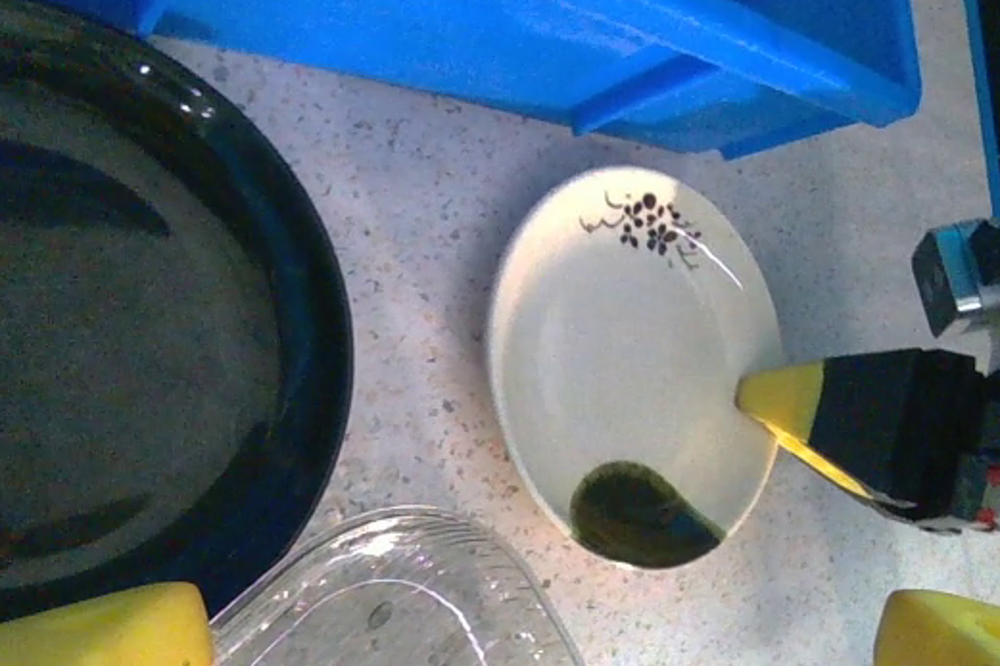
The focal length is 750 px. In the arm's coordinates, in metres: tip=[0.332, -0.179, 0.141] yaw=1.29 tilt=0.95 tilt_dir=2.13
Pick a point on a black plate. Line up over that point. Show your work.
Black plate: at (135, 321)
Spot straight below the gripper: (216, 561)
Gap right in the picture ≈ -0.020 m
Gap up in the picture ≈ 0.057 m
Picture right, in the arm's axes = (cos(yaw), sin(yaw)) = (cos(1.29), sin(1.29)) = (0.277, 0.961)
Picture up, in the arm's axes = (-sin(yaw), cos(yaw)) = (-0.961, 0.277)
Move = gap right × picture right + gap up × picture up = -0.020 × (0.277, 0.961) + 0.057 × (-0.961, 0.277) = (-0.060, -0.003) m
Target = tip + move = (0.332, -0.179) + (-0.060, -0.003) = (0.272, -0.182) m
Length of the move = √((-0.060)² + (-0.003)²) = 0.060 m
Lined up before moving (within 0.02 m)? 0.060 ≥ 0.02, so no
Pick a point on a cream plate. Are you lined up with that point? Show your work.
Cream plate: at (630, 317)
Spot straight below the gripper: (216, 561)
Gap right in the picture ≈ 0.162 m
Gap up in the picture ≈ 0.087 m
Picture right, in the arm's axes = (cos(yaw), sin(yaw)) = (cos(1.29), sin(1.29)) = (0.277, 0.961)
Picture up, in the arm's axes = (-sin(yaw), cos(yaw)) = (-0.961, 0.277)
Move = gap right × picture right + gap up × picture up = 0.162 × (0.277, 0.961) + 0.087 × (-0.961, 0.277) = (-0.039, 0.180) m
Target = tip + move = (0.332, -0.179) + (-0.039, 0.180) = (0.293, 0.001) m
Length of the move = √((-0.039)² + 0.180²) = 0.184 m
Lined up (within 0.02 m)? 0.184 ≥ 0.02, so no
